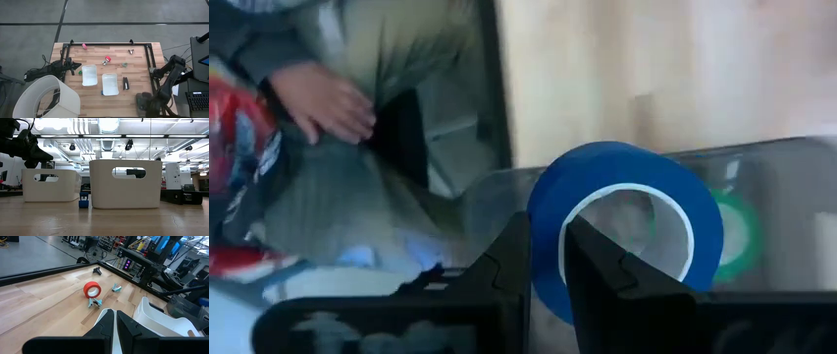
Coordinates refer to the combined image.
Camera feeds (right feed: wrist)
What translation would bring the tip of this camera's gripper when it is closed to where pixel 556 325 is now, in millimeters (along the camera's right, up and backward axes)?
(18, -105, -153)

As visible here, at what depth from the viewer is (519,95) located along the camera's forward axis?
0.866 feet

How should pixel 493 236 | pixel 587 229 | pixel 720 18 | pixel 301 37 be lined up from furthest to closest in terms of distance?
pixel 301 37 → pixel 493 236 → pixel 720 18 → pixel 587 229

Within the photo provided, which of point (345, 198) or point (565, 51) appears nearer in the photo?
point (565, 51)

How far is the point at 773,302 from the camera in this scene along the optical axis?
0.112 feet

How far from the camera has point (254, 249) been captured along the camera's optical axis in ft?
2.054

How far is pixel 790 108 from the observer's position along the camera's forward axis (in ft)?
0.672

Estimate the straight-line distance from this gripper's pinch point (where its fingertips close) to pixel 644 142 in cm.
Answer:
15.6

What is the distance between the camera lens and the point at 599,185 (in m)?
0.105

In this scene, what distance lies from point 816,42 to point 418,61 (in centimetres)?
53.0

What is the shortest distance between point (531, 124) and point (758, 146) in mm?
161

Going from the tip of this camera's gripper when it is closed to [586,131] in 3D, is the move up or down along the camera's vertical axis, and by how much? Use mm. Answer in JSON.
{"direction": "up", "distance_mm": 52}

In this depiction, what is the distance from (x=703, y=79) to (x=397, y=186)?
50.2 centimetres

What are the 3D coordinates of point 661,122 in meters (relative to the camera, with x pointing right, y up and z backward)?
(0.101, 0.038, -0.230)

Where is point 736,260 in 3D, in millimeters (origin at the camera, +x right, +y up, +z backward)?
(140, -56, -206)

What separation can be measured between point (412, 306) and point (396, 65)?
0.597 meters

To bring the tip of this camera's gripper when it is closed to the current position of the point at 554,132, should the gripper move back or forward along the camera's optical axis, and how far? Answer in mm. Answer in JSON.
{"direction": "forward", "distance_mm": 148}

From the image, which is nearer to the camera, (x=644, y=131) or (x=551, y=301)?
(x=551, y=301)

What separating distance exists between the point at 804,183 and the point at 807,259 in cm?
5.3

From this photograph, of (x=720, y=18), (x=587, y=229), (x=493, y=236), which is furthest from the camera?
(x=493, y=236)

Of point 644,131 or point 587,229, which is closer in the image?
point 587,229

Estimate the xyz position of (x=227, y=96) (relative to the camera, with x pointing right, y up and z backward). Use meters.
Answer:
(-0.431, 0.115, -0.462)

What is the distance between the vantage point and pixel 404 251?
1.796 feet

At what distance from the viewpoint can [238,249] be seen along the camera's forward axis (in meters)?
0.614

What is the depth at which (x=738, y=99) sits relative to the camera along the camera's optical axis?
0.700 ft

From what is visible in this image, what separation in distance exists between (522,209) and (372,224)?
389 mm

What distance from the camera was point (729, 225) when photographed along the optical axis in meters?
0.206
